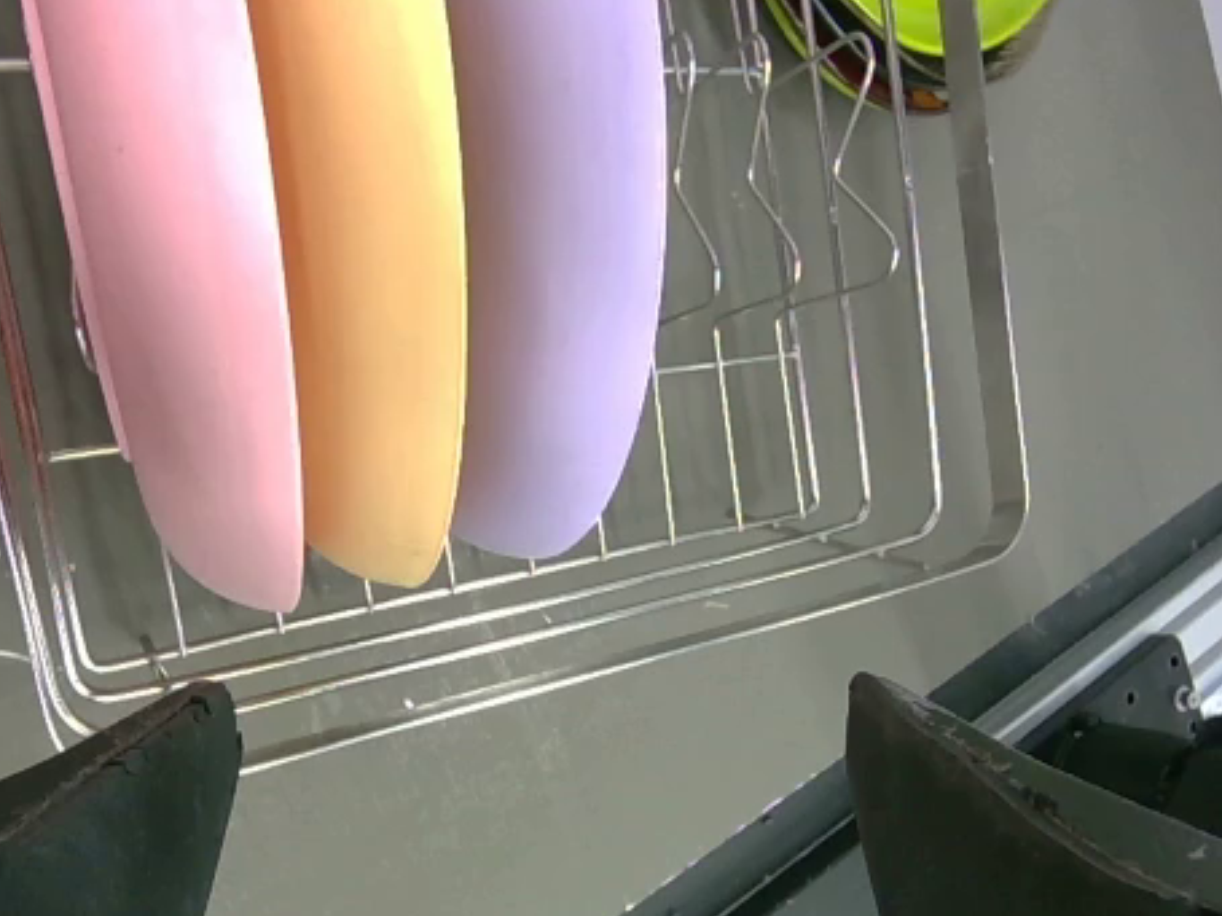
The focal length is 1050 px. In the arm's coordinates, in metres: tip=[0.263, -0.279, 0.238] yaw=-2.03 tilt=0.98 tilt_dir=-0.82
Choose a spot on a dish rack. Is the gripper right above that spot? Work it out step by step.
Dish rack: at (750, 519)
Going straight down, the gripper lands at: (236, 641)
Gap right in the picture ~ 0.209 m
Gap up in the picture ~ 0.046 m
Picture right, in the arm's axes = (cos(yaw), sin(yaw)) = (cos(-2.03), sin(-2.03)) = (-0.443, -0.896)
Picture up, in the arm's axes = (-sin(yaw), cos(yaw)) = (0.896, -0.443)
Move = gap right * picture right + gap up * picture up = 0.209 * (-0.443, -0.896) + 0.046 * (0.896, -0.443) = (-0.051, -0.208) m
Target = tip + move = (0.263, -0.279) + (-0.051, -0.208) = (0.212, -0.487) m
Distance to move = sqrt((-0.051)**2 + (-0.208)**2) = 0.214 m
Lined up (within 0.02 m)? 0.214 >= 0.02, so no
